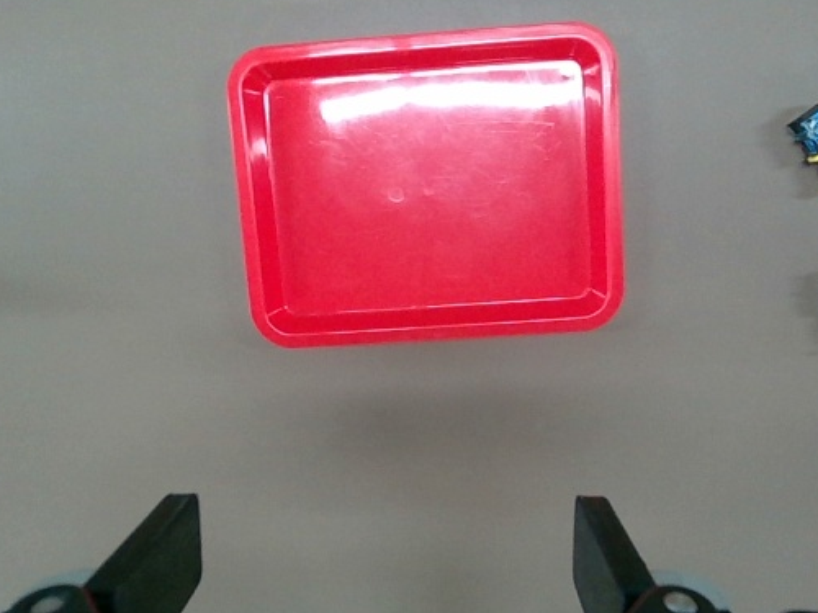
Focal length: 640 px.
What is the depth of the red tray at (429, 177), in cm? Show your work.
Real size ≈ 34.2 cm
Edges: (241, 200), (620, 172)
Size in the image = √((620 − 241)² + (200 − 172)²) = 380 px
Depth = focal length × real size / size in the image = 640 × 34.2 / 380 = 57.6 cm
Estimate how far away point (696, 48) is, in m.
0.56
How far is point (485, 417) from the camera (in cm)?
62.9
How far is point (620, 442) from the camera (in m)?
0.63
